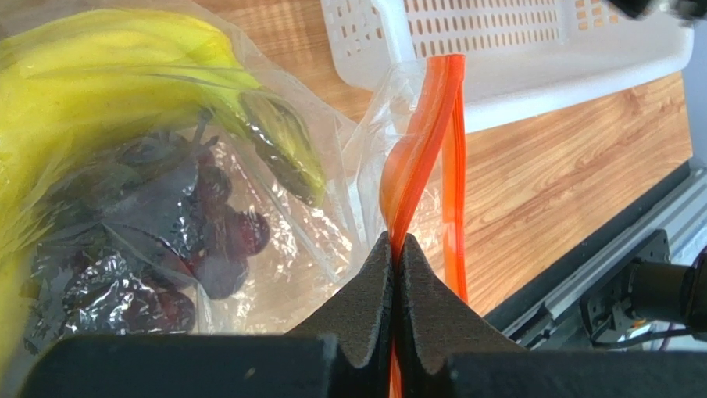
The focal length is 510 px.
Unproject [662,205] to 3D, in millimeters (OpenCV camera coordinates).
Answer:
(394, 8, 610)

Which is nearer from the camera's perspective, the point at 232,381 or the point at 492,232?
the point at 232,381

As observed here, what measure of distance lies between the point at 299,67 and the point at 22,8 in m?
0.135

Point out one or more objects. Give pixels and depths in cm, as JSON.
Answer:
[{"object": "yellow bananas", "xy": [34, 95], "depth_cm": 20.5}]

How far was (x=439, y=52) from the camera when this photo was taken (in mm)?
366

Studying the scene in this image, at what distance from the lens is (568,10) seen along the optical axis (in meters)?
0.460

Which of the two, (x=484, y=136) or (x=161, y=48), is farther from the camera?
(x=484, y=136)

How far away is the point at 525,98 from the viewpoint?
0.868 feet

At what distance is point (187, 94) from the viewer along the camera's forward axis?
22.9 cm

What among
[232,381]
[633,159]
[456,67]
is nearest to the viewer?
[232,381]

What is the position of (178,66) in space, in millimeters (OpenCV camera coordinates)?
(-74, -56, 221)

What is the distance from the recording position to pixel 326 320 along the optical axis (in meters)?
0.088

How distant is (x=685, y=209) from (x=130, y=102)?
0.686 metres

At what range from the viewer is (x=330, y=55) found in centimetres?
31.8

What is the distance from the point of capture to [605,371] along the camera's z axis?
1.25 inches

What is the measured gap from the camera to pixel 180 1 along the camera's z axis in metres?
0.264

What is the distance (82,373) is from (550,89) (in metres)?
0.287

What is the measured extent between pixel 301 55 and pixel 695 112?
0.640 metres
